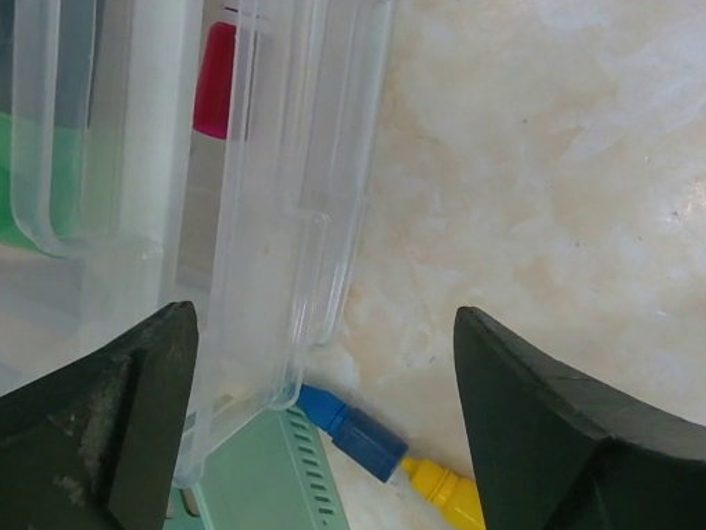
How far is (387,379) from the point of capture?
285 millimetres

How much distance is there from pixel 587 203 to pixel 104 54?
0.181 metres

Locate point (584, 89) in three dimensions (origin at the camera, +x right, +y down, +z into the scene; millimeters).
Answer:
(88, -67, 229)

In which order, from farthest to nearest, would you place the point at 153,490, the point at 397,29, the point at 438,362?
1. the point at 438,362
2. the point at 397,29
3. the point at 153,490

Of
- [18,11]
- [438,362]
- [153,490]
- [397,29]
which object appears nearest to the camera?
[153,490]

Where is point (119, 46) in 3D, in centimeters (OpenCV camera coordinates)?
(-5.8, -5.4, 14.3)

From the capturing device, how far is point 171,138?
0.146 metres

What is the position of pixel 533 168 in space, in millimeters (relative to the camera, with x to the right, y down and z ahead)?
(72, -39, 242)

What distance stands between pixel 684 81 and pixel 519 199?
0.231 feet

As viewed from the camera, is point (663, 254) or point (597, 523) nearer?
point (597, 523)

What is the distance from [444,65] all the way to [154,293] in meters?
0.156

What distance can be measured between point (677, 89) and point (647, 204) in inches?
1.67

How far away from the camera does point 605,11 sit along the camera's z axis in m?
0.222

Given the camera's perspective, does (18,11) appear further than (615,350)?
No

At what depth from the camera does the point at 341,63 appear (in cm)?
26.0

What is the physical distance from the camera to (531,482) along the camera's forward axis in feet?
0.317

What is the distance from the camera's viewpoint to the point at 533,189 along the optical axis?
0.800ft

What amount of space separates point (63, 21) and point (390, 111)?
0.148 meters

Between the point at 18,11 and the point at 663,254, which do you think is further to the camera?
the point at 663,254

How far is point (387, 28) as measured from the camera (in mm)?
253

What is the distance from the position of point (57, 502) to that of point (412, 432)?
0.745 feet

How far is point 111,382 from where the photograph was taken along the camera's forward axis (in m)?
0.093

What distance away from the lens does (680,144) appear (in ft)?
0.726
